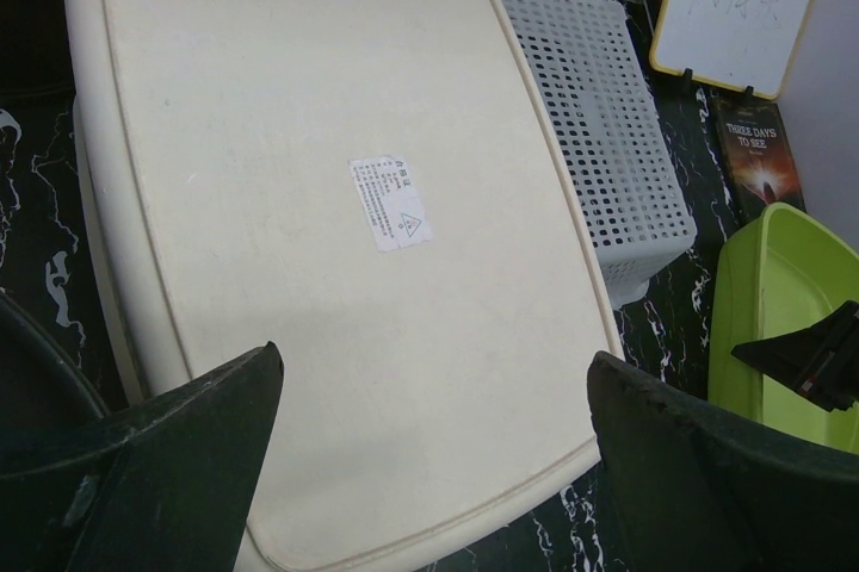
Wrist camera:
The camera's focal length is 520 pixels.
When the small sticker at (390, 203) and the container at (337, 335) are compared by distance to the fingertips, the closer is the container.
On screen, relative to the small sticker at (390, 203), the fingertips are lower.
